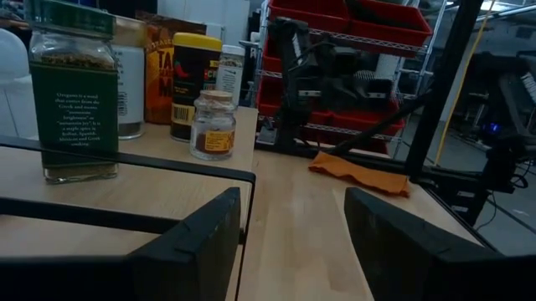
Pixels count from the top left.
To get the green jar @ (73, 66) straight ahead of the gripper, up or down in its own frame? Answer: Up.
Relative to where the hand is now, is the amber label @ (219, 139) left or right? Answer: Left.
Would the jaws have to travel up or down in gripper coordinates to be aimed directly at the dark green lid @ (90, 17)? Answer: Up.
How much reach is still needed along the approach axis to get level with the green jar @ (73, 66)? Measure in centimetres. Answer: 7.1 cm.
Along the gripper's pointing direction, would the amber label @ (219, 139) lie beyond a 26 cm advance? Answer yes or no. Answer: No.
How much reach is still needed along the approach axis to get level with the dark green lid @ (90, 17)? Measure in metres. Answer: 0.080 m.
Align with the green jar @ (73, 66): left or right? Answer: Left.
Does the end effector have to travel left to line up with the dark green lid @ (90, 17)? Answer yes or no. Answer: Yes.
